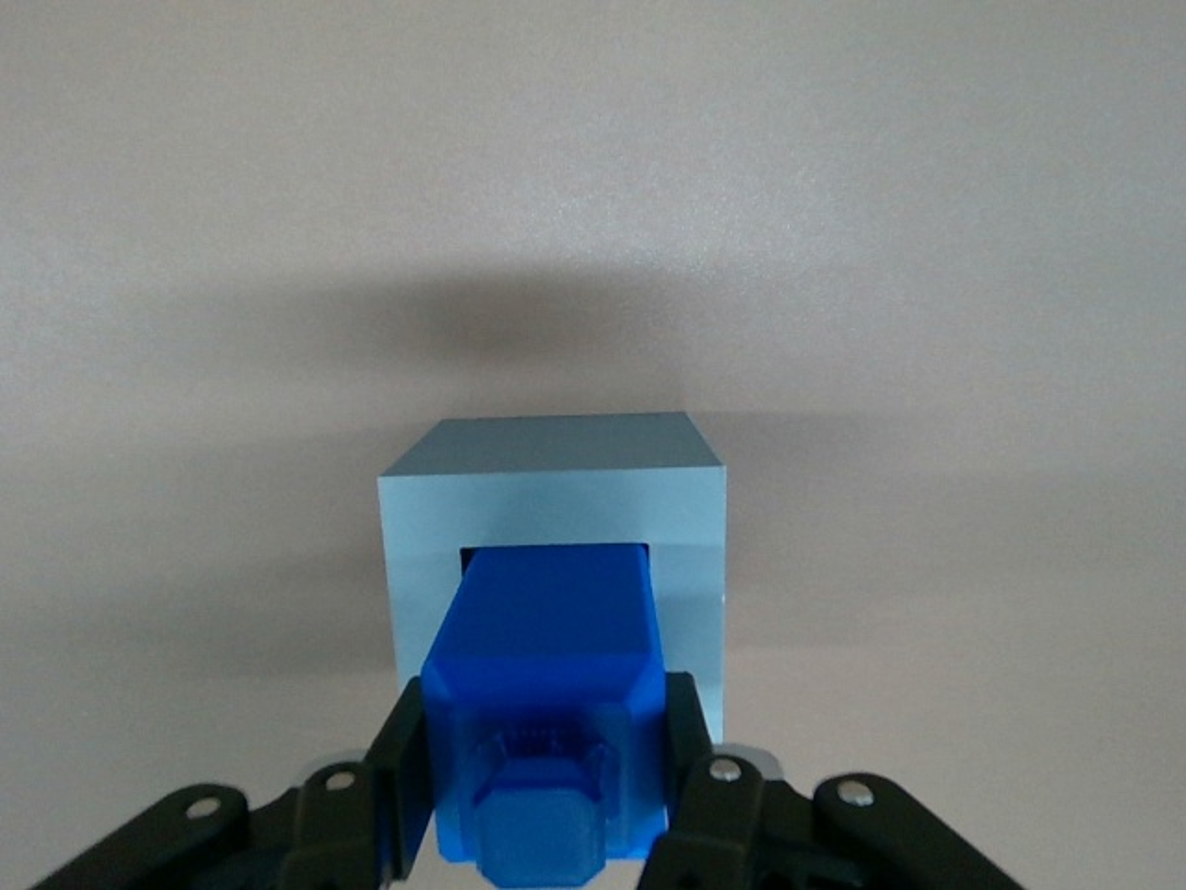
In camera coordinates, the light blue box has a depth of 18.5 cm.
